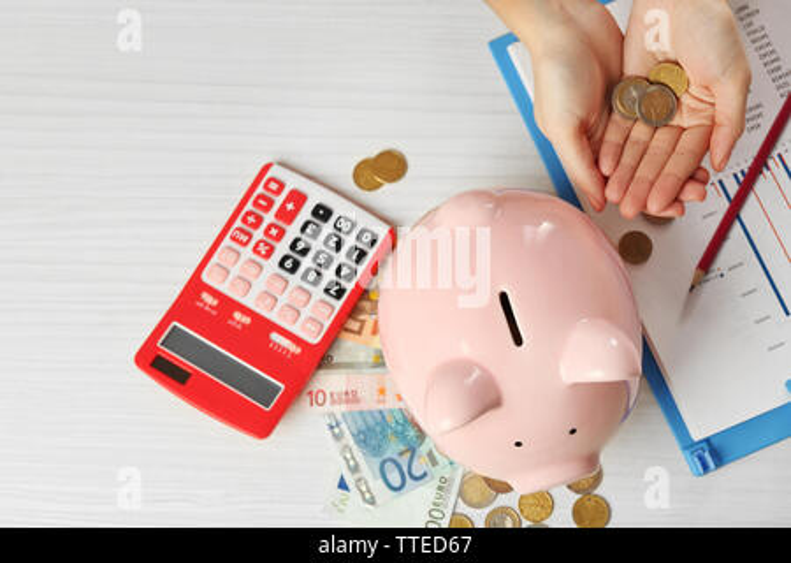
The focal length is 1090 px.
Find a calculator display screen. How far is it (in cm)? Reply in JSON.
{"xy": [222, 366], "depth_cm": 70.5}
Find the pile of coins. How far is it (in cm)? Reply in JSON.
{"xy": [524, 507], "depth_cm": 70.1}
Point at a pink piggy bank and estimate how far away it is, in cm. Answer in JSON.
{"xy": [510, 335], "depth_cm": 57.0}
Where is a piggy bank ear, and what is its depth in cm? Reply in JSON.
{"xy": [598, 354], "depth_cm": 55.5}
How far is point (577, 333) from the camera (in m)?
0.56
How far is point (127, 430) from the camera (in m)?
0.71
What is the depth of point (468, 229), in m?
0.59
